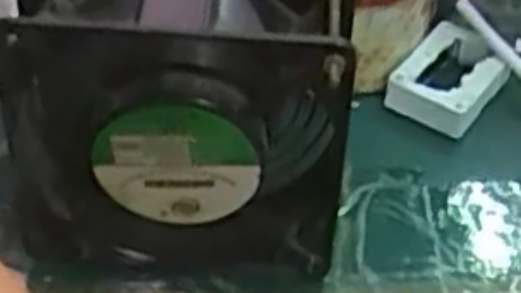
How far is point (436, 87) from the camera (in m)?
0.50
